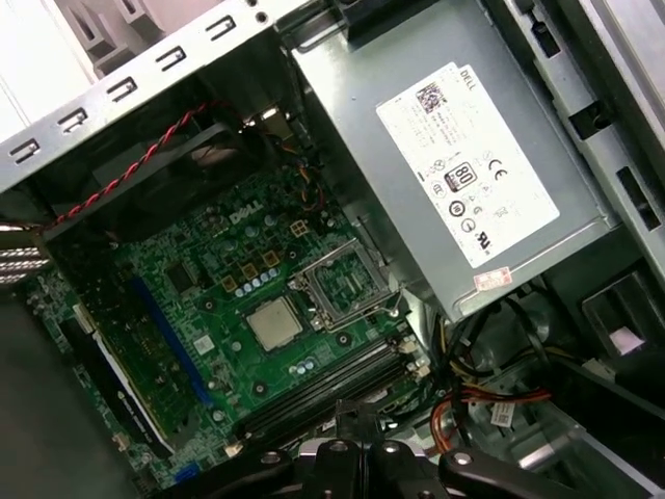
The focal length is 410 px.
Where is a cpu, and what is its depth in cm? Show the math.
Location: (273, 326)
Edge pixels: (263, 303), (286, 344)
Size in the image = √((286 − 263)² + (344 − 303)²) = 47 px
True size ≈ 3.6 cm
Depth = focal length × true size ÷ size in the image = 410 × 3.6 ÷ 47 = 31.4 cm
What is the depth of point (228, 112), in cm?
19.2
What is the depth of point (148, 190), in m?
0.198
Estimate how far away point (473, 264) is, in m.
0.171
